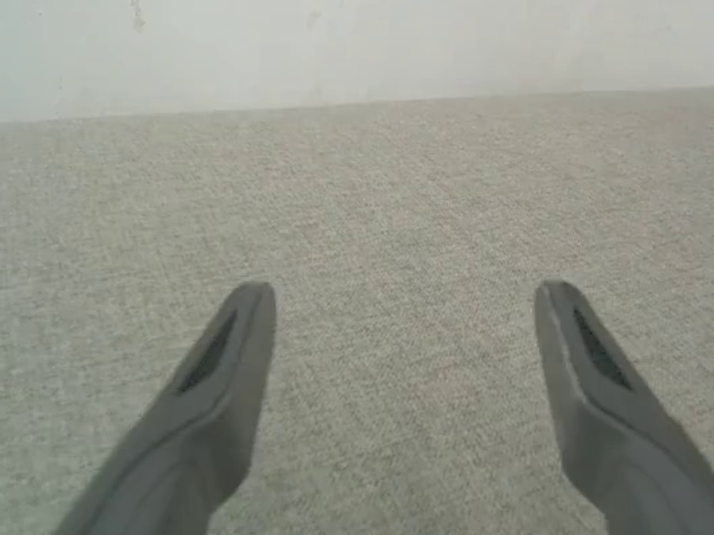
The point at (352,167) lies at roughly 25.2 centimeters from the camera.
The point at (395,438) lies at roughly 14.7 centimeters from the camera.
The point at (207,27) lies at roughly 38.4 centimeters from the camera.
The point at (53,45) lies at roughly 36.1 centimeters from the camera.
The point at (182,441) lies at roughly 7.5 centimeters from the camera.
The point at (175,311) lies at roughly 17.8 centimeters from the camera.
